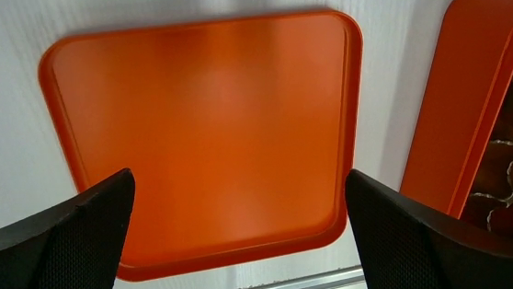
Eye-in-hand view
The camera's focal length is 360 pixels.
(1) Before the grasp: does the orange lid at [229, 117] fit within a 40 centimetres grip aperture?
Solution: Yes.
(2) Please tell me the depth of the orange lid at [229, 117] as seen from the camera. Measure in cm.
Solution: 23.2 centimetres.
